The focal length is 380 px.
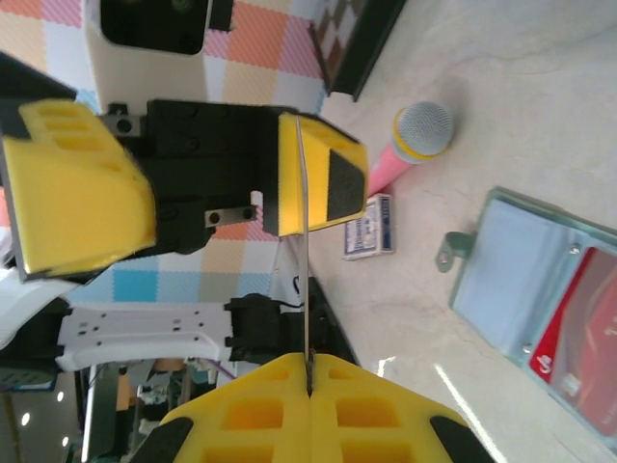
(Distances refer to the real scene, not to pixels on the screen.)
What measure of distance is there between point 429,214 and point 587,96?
0.514ft

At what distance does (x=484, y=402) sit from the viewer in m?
0.282

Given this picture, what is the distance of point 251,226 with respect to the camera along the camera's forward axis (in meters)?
0.801

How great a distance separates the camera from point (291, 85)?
672mm

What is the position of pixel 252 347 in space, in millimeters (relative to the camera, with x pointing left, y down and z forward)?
(65, 145, 476)

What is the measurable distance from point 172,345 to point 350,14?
45.6 cm

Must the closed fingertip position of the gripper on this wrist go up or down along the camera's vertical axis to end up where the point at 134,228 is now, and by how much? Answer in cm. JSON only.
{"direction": "up", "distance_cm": 3.6}

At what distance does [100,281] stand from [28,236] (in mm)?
760

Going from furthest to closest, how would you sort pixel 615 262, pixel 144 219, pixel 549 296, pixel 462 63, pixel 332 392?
pixel 462 63
pixel 549 296
pixel 615 262
pixel 144 219
pixel 332 392

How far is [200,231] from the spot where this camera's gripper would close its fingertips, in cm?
10.6

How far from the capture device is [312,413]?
64 mm

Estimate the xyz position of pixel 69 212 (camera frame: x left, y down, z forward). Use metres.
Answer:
(0.057, -0.005, 0.092)

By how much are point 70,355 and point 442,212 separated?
42.2 centimetres

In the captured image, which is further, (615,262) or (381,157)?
(381,157)

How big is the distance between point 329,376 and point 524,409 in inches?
9.48

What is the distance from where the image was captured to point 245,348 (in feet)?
1.551

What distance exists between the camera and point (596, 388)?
0.201 meters

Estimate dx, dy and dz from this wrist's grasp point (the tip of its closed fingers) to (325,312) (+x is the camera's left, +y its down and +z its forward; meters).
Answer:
(-0.030, 0.081, 0.464)

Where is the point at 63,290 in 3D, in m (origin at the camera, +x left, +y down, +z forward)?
(0.196, 0.047, 0.306)

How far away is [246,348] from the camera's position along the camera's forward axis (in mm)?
473

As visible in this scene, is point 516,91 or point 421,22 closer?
point 516,91

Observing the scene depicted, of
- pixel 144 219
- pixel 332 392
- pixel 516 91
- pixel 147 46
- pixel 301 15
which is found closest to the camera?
pixel 332 392

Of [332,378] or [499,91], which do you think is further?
[499,91]

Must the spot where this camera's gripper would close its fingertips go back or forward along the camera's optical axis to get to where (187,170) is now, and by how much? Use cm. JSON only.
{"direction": "forward", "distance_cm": 8.1}

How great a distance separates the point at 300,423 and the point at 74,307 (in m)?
0.481

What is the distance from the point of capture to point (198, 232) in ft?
0.588

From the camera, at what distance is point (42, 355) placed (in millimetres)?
409
